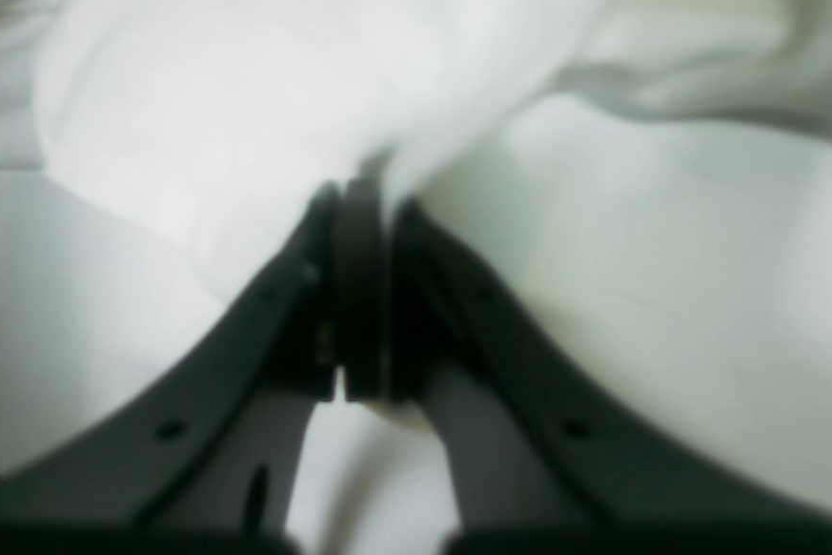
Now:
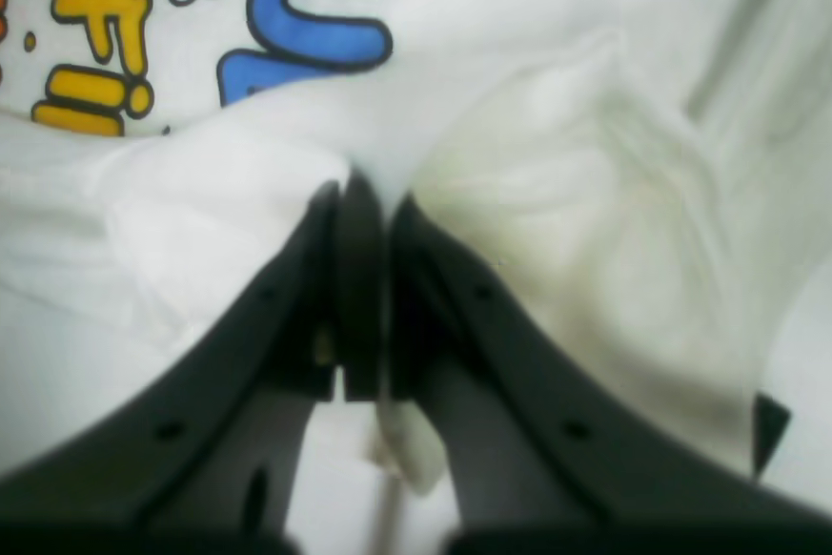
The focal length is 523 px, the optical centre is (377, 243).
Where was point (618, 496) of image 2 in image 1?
on the gripper
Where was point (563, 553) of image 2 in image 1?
on the gripper
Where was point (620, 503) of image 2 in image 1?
on the gripper
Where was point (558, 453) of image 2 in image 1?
on the gripper
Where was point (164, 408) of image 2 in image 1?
on the gripper
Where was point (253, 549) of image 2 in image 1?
on the gripper
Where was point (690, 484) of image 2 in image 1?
on the gripper
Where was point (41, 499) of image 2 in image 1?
on the gripper
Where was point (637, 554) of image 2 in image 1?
on the gripper
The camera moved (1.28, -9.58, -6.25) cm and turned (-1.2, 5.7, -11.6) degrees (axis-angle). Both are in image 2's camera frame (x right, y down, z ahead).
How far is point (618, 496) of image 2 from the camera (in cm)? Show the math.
Match in image 1: it moves with the camera, so can't triangulate
Estimated depth: about 4.9 cm
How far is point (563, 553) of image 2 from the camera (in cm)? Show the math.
Match in image 1: it moves with the camera, so can't triangulate
Estimated depth: about 3.9 cm
